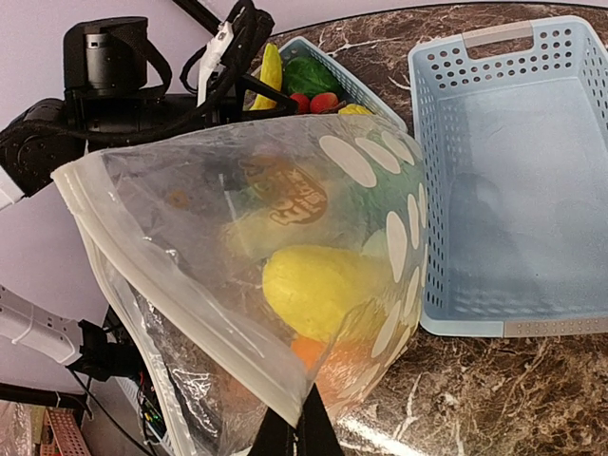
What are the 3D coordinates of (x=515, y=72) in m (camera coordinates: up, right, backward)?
(0.178, 0.251, -0.283)

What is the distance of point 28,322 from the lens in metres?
0.33

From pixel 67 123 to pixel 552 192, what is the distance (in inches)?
17.41

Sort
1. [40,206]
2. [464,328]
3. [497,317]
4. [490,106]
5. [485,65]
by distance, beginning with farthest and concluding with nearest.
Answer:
[40,206]
[490,106]
[485,65]
[497,317]
[464,328]

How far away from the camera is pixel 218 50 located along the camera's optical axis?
0.21 m

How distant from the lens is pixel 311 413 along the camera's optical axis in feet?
0.24

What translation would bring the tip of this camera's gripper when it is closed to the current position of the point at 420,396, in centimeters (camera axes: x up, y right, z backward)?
(-10.7, 11.8, -17.1)

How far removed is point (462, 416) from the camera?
0.23 metres

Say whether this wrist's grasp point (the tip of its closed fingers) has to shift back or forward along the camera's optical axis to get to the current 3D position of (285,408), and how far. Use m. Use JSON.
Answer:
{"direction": "back", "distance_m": 0.020}

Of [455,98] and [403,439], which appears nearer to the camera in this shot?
[403,439]

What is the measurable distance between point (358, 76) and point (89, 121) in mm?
381

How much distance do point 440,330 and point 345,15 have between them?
60.3cm

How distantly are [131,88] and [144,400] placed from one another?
0.51 meters

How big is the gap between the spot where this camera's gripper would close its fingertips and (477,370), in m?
0.23

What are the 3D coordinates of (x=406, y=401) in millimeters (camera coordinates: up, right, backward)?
(-166, 107, -271)

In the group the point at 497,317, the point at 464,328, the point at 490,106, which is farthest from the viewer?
the point at 490,106

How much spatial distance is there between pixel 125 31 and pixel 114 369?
0.51 meters

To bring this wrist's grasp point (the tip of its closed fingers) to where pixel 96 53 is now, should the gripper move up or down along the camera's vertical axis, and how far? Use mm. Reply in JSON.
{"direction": "up", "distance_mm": 184}

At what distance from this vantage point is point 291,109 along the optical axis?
325 mm

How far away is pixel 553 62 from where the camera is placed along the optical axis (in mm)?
248

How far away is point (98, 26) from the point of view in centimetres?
17.7

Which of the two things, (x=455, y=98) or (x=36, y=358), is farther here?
(x=36, y=358)

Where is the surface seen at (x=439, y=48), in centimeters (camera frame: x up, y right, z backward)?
(19.3, 15.5, -29.0)

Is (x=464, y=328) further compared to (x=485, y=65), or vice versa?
(x=485, y=65)

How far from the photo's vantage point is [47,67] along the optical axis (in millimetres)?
463

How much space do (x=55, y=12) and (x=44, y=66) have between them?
12.1cm

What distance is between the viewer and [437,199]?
28.3cm
